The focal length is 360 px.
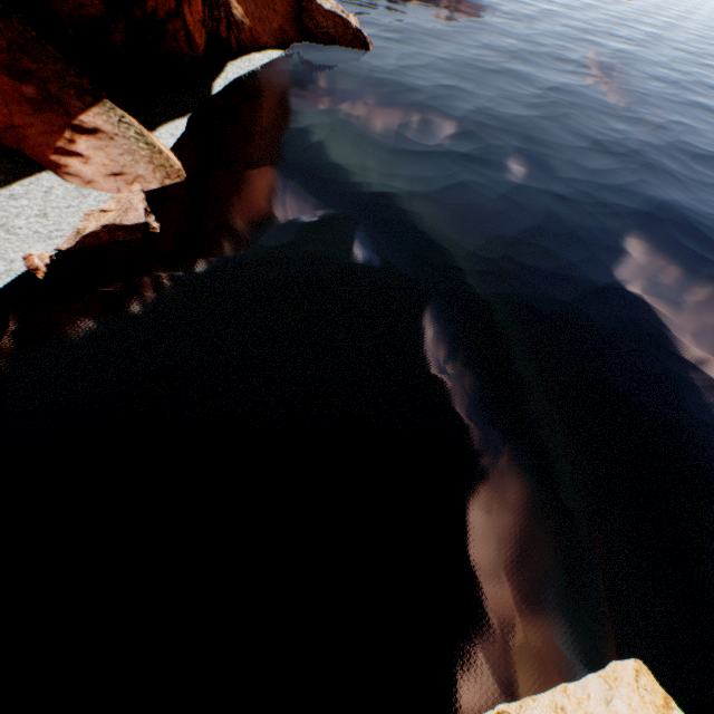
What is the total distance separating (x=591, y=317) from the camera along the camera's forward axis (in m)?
12.1

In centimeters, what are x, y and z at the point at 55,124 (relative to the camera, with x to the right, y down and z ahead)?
(-948, -730, 1121)

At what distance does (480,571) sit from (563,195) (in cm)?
1768

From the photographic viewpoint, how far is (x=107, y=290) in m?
9.43

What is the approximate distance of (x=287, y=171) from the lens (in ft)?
47.4

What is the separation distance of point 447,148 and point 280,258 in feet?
41.4

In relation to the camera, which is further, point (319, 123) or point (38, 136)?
point (319, 123)

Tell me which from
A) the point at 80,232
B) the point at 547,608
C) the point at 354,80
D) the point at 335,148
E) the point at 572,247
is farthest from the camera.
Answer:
the point at 354,80

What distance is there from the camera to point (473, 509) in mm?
7559

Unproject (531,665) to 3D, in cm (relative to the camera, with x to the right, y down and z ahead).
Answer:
(301, 531, 614)

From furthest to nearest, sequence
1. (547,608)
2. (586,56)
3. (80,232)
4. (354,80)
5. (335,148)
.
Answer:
(586,56)
(354,80)
(335,148)
(80,232)
(547,608)

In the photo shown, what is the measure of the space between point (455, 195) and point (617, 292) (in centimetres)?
747

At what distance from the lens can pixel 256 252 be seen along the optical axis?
1126 centimetres

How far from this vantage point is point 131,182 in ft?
39.4

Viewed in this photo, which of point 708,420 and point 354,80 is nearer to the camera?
point 708,420

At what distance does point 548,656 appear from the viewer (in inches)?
247

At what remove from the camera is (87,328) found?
8641 mm

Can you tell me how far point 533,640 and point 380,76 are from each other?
1148 inches

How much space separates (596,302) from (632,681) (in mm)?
10580

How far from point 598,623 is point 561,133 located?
26.5m

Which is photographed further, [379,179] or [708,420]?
[379,179]

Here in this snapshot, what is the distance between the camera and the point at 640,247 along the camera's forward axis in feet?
51.3

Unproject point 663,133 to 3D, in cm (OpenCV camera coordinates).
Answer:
(2271, -1658, 2647)
